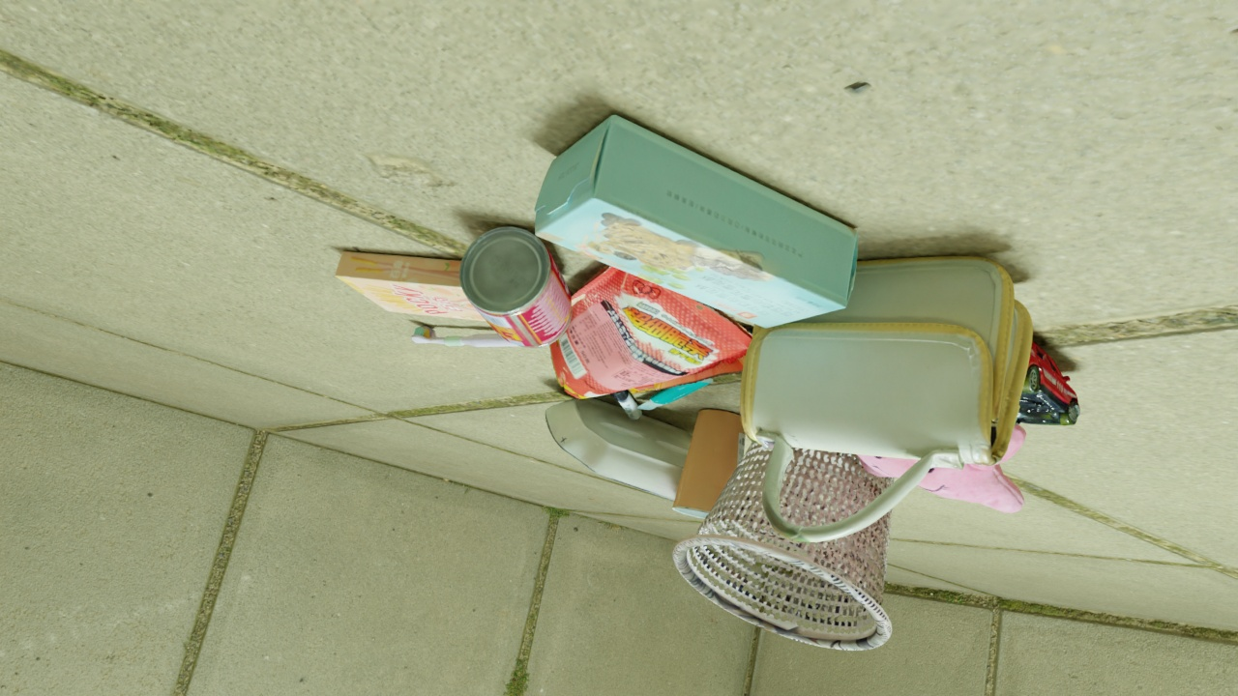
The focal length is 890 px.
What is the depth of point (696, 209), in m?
0.48
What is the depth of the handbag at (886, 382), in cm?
53.8
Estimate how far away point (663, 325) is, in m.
0.67
